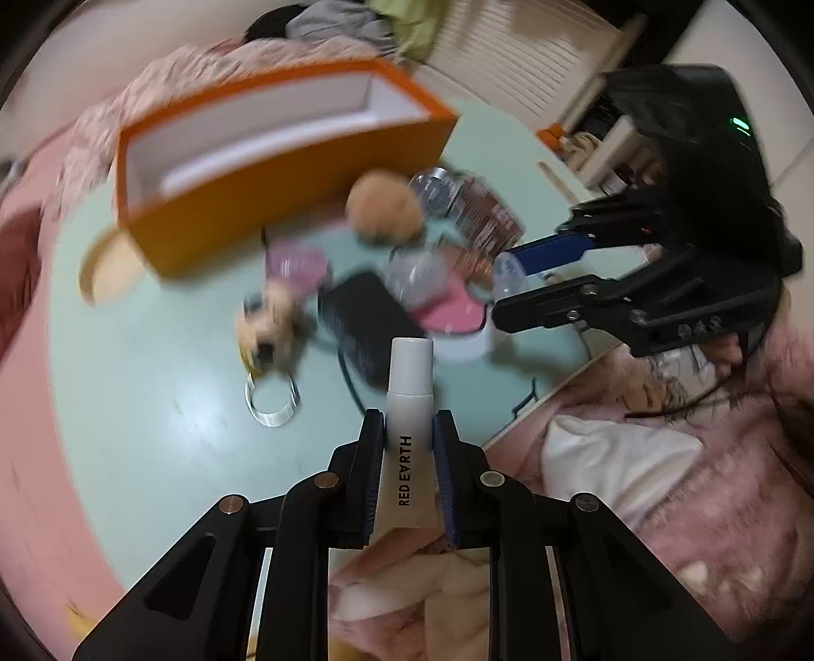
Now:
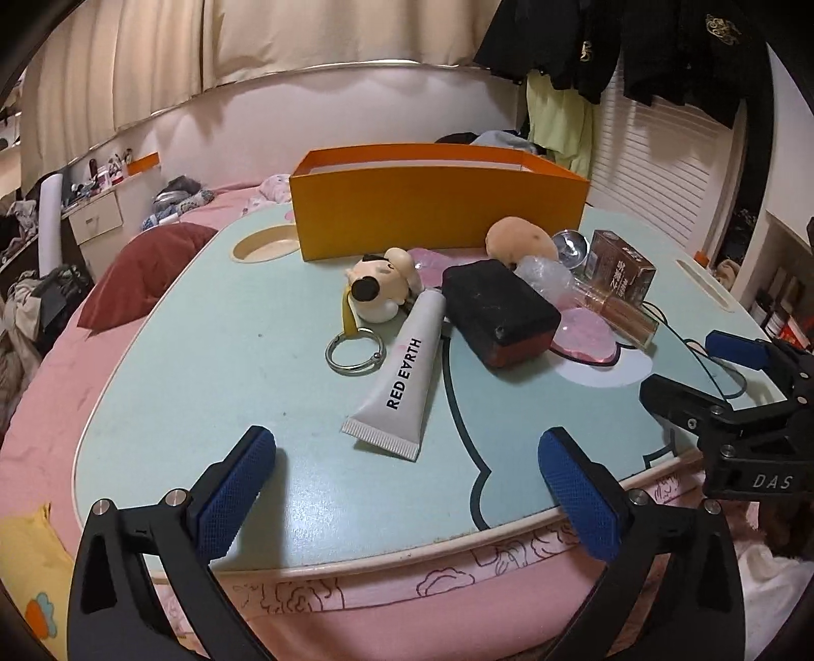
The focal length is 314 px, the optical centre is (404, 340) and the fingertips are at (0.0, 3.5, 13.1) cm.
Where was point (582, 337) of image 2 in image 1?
[456, 312]
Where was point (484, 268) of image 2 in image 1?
[360, 295]
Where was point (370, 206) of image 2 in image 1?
[213, 209]
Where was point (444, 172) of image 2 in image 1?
[294, 156]
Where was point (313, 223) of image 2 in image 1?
[162, 250]
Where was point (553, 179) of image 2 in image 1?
[413, 123]
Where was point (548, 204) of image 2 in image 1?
[410, 151]
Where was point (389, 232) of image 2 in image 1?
[241, 224]
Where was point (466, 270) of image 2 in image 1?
[342, 295]
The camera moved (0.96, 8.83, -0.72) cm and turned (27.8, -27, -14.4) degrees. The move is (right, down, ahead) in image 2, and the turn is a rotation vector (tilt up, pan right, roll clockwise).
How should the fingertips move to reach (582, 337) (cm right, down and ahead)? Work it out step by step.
In image 1: (456, 312)
Lens distortion: large, but it mostly cancels out here
Corrected for the turn = (456, 312) rotated by (-27.8, 27, 14.4) degrees = (638, 530)
Disparity in y = 530 − 337 = 193 px
Pixels from centre = 530 − 340 = 190 px
Depth = (focal length × move down − pixels from centre × move ahead) / disparity = (314 × 8.83 − 190 × (-0.72)) / 193 = (2772.62 − (-136.8)) / 193 = 2909.42 / 193 = 15.1 cm
Right of the camera ≈ 9.6 cm
Down from the camera ≈ -0.2 cm
From the fingertips = (right, down, depth) − fingertips = (9.6, -0.2, 15.1) − (0.0, 3.5, 13.1) = (9.6, -3.7, 2.0) cm
Between the fingers? no
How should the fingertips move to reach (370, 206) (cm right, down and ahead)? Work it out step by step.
In image 1: (213, 209)
Lens distortion: too large to triangulate
Depth ≈ 20.3 cm
Right of the camera ≈ -2.4 cm
Down from the camera ≈ -9.3 cm
From the fingertips = (right, down, depth) − fingertips = (-2.4, -9.3, 20.3) − (0.0, 3.5, 13.1) = (-2.4, -12.8, 7.2) cm
Between the fingers? no
